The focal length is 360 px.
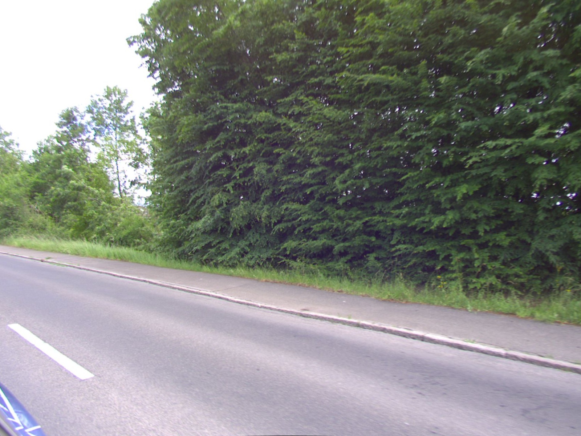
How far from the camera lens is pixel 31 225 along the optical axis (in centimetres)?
3106

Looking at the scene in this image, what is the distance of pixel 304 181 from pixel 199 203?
4443 millimetres

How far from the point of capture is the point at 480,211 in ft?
26.9

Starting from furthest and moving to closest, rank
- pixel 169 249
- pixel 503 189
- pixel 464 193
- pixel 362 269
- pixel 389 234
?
pixel 169 249 > pixel 389 234 > pixel 362 269 > pixel 503 189 > pixel 464 193

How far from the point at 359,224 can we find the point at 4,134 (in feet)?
149

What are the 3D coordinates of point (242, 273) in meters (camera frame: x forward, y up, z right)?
(10.63, -1.57, -1.40)

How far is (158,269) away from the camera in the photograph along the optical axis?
1303 centimetres

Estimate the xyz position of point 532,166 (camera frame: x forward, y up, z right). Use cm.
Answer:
(731, 101, 489)

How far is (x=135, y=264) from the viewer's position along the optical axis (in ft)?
48.3

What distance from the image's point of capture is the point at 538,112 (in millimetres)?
6603

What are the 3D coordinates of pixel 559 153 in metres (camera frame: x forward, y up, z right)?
(6.97, 1.20, 5.18)

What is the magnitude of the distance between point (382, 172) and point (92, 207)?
1859 centimetres

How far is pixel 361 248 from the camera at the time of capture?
10.0 meters

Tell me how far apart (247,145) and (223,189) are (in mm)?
2011

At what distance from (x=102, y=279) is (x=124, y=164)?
718 inches

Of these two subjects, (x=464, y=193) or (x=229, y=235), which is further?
(x=229, y=235)

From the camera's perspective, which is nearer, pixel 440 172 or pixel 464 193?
pixel 464 193

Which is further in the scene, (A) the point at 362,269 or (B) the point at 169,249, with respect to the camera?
(B) the point at 169,249

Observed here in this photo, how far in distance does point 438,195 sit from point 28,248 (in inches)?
1066

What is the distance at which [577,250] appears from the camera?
720 centimetres

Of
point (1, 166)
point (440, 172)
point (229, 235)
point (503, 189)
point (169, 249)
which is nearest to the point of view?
point (503, 189)

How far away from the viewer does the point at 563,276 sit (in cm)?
712

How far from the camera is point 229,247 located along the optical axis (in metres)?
12.4
